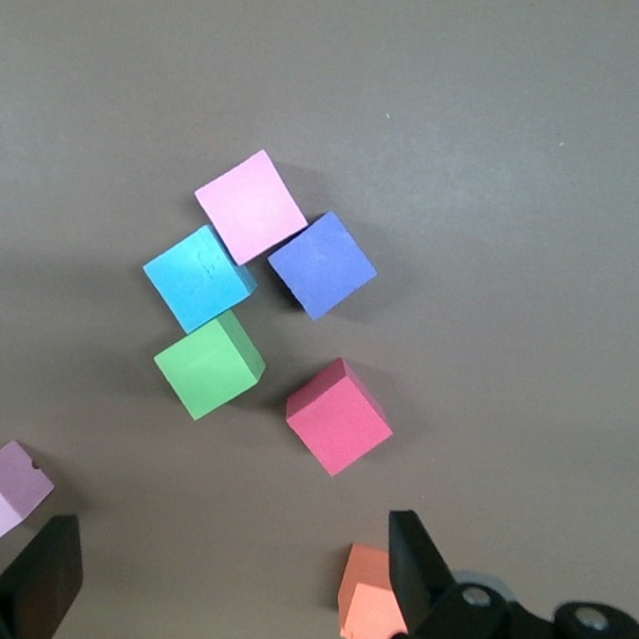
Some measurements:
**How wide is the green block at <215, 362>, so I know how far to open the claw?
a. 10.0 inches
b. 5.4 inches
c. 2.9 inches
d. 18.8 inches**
c.

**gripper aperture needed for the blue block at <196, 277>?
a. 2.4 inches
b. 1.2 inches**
a.

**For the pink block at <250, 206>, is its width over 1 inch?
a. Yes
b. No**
a.

